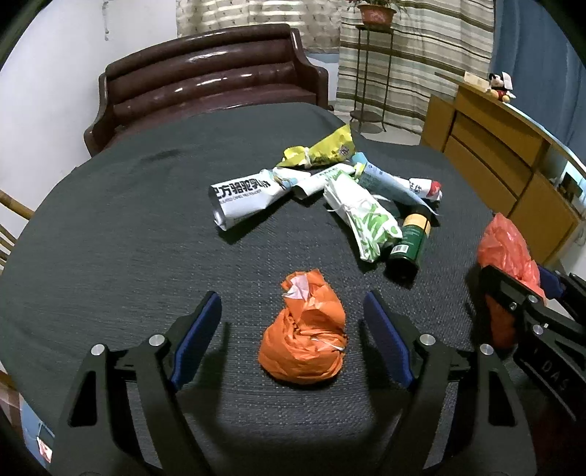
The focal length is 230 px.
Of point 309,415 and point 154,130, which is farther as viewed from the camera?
point 154,130

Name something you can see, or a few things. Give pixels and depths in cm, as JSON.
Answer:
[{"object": "dark table cloth", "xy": [110, 237], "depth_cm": 18.0}, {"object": "crumpled orange plastic bag", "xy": [306, 330], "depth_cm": 9.8}, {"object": "green can", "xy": [408, 243], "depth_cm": 14.3}]

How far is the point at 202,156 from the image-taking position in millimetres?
271

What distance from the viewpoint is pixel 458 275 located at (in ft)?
0.48

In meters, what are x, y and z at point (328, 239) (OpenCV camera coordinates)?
(0.027, 0.002, 0.175)

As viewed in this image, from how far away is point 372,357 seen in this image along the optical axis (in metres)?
0.11

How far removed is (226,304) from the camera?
0.458 feet

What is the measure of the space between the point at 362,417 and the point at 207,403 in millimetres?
86

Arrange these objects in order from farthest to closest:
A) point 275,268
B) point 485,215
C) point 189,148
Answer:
point 189,148
point 485,215
point 275,268

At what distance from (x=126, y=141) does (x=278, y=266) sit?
1.751ft

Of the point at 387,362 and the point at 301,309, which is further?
the point at 301,309

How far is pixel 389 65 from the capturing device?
133.3cm

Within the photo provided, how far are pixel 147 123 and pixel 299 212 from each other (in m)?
1.72

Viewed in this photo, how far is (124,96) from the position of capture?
1239 millimetres

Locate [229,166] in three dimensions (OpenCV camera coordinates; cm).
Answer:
(-7.7, -8.4, 25.2)

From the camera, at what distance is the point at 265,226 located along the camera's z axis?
0.610 ft

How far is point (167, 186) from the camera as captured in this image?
231 mm

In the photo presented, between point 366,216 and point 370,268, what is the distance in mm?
38
